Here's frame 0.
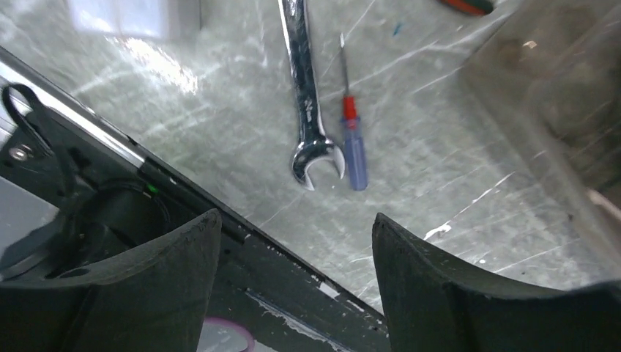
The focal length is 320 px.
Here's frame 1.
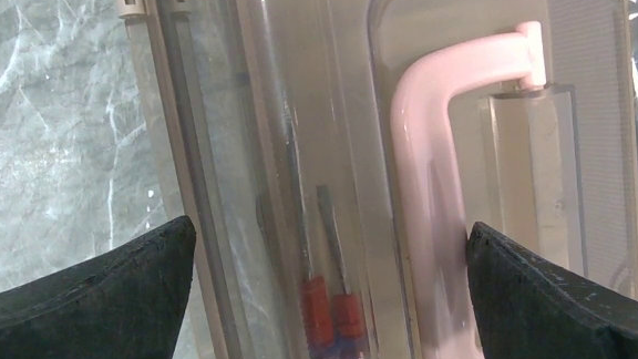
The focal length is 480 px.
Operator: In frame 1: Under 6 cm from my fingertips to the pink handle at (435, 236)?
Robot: yes
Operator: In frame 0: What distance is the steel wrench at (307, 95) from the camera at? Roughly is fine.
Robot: about 25 cm
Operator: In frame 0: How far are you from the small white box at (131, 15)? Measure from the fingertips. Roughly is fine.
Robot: about 12 cm
